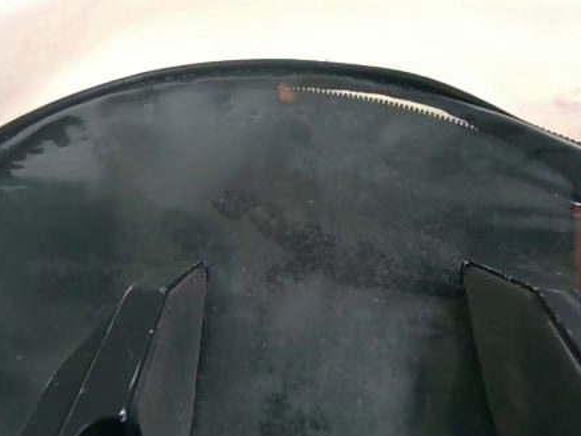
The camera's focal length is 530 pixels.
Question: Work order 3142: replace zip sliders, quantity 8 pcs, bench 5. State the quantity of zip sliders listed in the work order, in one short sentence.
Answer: The work order lists 8 pcs of zip sliders.

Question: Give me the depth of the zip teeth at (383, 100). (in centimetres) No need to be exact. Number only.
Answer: 14

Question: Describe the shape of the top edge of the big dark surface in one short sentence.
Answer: The top edge is a smooth, wide curve that arches upward.

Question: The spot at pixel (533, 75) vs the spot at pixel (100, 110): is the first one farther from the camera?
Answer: Yes.

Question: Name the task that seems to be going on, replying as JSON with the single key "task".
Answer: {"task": "unclear, but the gripper is positioned over a dark item with a toothed edge"}

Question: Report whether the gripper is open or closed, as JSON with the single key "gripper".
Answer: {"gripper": "open"}

